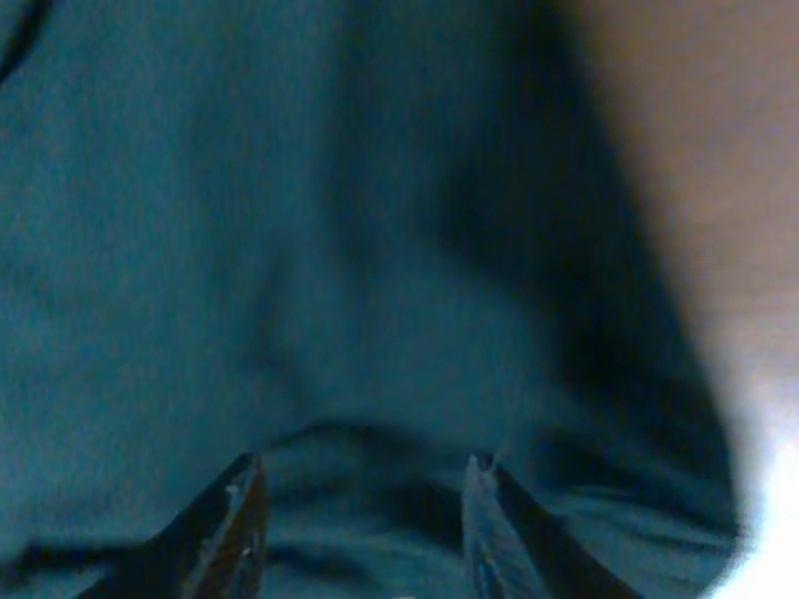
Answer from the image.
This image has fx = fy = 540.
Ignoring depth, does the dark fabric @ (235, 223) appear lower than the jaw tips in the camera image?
No
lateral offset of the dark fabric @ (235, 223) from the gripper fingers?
Left: 5 centimetres
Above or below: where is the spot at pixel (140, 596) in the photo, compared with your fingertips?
Below
